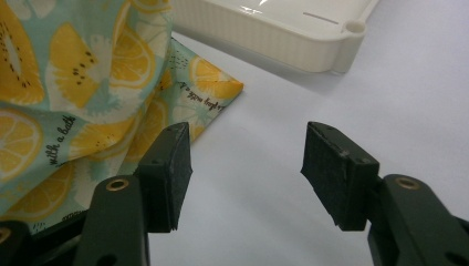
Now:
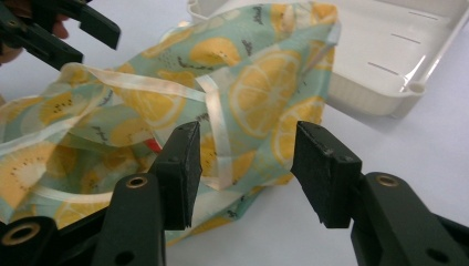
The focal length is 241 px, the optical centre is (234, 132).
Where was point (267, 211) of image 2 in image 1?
hidden
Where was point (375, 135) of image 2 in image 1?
[311, 97]
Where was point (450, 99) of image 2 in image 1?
[399, 47]
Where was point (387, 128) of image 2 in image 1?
[326, 86]
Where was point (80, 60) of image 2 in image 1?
moved
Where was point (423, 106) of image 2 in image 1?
[368, 58]
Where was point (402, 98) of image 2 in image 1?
[338, 41]
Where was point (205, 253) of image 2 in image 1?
out of view
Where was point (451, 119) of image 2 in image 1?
[401, 70]
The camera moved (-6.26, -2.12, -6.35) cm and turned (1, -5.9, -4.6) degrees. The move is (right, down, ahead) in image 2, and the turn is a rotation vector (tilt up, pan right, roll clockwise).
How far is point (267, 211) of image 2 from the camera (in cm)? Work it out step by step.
In image 1: hidden, so can't triangulate
Estimated depth ~ 21.8 cm
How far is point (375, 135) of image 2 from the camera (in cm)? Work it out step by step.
In image 1: (311, 97)
Lens distortion: small
Corrected for the turn = (311, 97) rotated by (-1, 5.9, 4.6) degrees = (342, 108)
Parallax in x = 342 - 375 = -33 px
Pixels from centre = 342 - 234 = 108 px
Depth = (focal length * move right - pixels from centre * move ahead) / parallax = (241 * (-6.26) - 108 * (-6.35)) / (-33) = (-1508.66 - (-685.8)) / (-33) = -822.86 / (-33) = 24.9 cm
